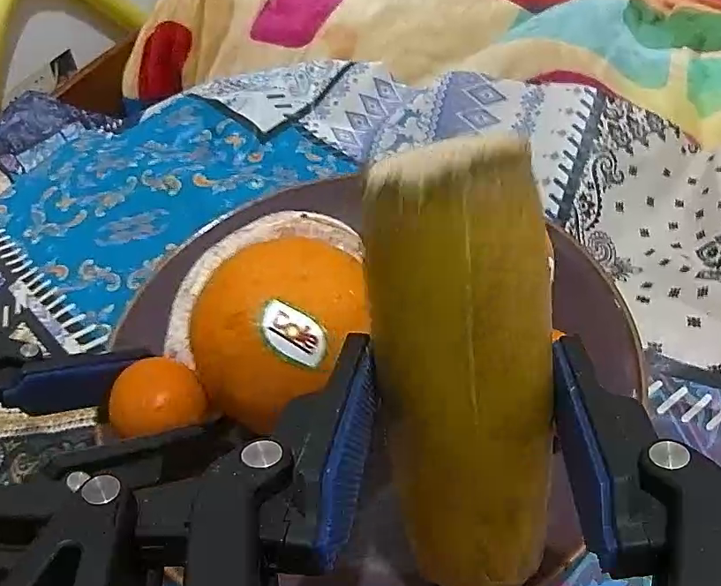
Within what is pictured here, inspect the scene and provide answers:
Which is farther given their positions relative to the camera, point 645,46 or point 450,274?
point 645,46

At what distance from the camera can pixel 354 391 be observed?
0.102 m

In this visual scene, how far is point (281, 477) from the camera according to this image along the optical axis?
7.9cm

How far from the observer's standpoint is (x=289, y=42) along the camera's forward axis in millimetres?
470

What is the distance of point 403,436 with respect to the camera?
0.113 metres

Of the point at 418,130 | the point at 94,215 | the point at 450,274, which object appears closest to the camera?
the point at 450,274

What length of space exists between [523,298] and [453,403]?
0.024 metres

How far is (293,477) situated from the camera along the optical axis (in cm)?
8.0

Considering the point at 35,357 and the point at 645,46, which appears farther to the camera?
the point at 645,46

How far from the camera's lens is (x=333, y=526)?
7.5 cm

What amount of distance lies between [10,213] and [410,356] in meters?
0.314

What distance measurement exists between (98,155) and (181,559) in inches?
12.18

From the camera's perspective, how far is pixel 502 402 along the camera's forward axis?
0.333 ft

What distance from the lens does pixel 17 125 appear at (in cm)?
52.2

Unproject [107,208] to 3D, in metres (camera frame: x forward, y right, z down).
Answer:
(0.282, -0.144, -0.042)

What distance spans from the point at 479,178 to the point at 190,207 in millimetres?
210

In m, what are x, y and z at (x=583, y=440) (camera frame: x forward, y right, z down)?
(0.084, 0.036, 0.026)

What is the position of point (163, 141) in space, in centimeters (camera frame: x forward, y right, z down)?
(39.8, -15.8, -11.2)

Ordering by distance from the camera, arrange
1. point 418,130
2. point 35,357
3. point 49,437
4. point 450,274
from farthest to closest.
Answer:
point 418,130, point 49,437, point 35,357, point 450,274

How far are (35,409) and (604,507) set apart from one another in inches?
6.42

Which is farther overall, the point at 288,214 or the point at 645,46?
the point at 645,46

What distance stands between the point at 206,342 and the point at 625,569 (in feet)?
0.408

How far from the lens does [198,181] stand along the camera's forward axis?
0.279 meters
